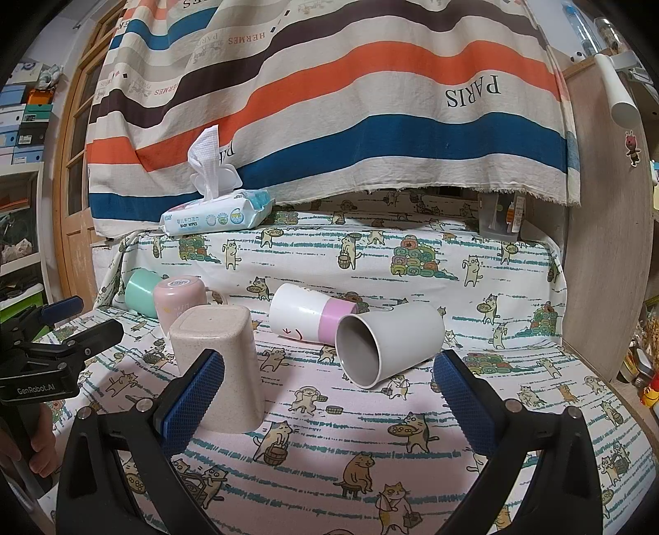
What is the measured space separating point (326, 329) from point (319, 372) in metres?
0.057

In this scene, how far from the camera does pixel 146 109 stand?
0.388 m

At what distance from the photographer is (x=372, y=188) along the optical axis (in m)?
0.337

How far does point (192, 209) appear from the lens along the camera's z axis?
0.400m

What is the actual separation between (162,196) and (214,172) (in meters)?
0.176

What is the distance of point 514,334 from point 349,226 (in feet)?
1.185

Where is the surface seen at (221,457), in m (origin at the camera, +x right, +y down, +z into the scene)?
(-0.090, 0.149, 0.157)

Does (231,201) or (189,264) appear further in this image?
(189,264)

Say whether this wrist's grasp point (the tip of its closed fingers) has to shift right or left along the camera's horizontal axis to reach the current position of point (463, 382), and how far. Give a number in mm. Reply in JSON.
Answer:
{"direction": "right", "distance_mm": 48}

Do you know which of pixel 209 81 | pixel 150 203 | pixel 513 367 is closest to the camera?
pixel 513 367

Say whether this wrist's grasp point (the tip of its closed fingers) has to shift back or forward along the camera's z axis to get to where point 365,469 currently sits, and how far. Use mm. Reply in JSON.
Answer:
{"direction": "forward", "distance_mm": 26}

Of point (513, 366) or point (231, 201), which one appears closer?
point (513, 366)

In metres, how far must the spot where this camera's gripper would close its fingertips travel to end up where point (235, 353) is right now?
0.084

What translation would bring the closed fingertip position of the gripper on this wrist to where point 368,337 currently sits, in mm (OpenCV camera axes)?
(47, 39, 181)

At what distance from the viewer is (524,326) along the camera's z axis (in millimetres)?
360

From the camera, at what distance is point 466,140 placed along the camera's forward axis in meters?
0.323

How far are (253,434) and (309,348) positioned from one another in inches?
6.36

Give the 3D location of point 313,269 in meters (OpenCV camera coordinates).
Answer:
(-0.024, -0.013, 0.388)

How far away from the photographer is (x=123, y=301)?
0.450 meters

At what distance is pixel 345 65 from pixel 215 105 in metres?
0.274

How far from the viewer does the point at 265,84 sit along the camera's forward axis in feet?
1.185

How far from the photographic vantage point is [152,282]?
414mm

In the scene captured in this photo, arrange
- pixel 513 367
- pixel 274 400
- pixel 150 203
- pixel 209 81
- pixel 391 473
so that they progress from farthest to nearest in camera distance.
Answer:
pixel 150 203 > pixel 209 81 > pixel 513 367 > pixel 274 400 > pixel 391 473

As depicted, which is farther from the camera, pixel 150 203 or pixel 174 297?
pixel 150 203

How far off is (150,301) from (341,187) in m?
0.414

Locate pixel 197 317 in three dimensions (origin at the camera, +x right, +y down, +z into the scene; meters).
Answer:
(-0.110, 0.033, 0.190)

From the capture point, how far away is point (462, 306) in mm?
375
